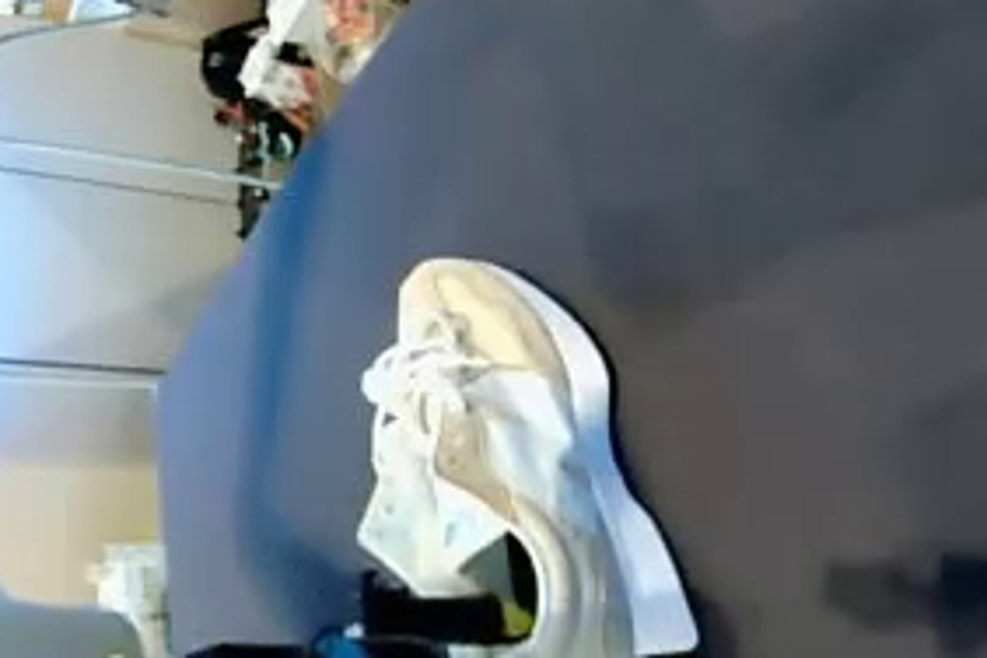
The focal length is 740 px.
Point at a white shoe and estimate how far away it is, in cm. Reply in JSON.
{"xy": [491, 386], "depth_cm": 37.4}
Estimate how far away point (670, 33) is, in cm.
36.3
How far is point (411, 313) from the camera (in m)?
0.443
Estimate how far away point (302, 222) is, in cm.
75.7
